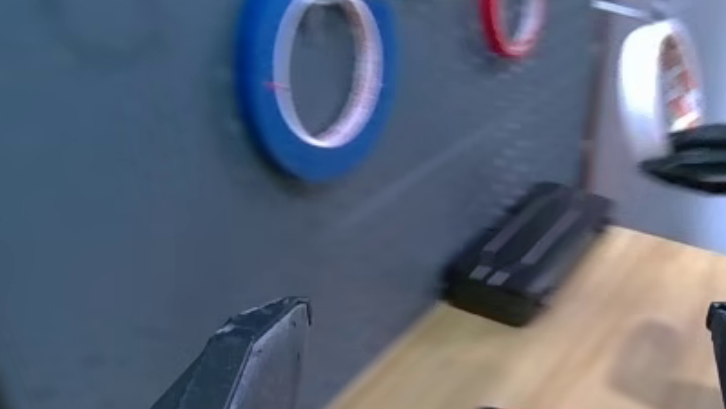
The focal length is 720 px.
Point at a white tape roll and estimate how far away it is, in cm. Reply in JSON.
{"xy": [657, 75], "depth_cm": 39.7}
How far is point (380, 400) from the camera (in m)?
0.48
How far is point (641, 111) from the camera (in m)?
0.39
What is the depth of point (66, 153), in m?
0.27
